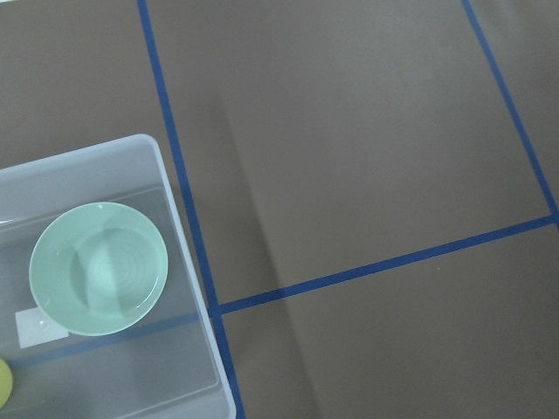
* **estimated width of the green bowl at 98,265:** 4.7 inches.
